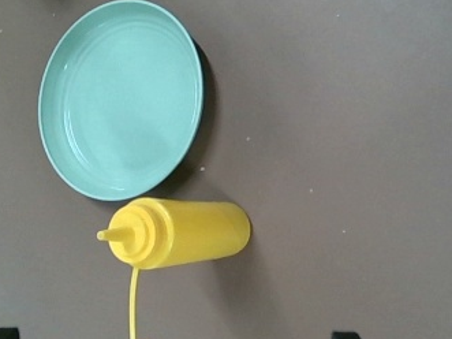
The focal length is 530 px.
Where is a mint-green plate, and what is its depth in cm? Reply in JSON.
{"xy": [122, 82], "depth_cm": 54.2}
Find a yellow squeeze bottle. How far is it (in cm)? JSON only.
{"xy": [152, 233], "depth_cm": 34.1}
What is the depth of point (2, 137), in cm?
62.0
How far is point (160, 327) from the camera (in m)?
0.499
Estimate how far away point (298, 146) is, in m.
0.455
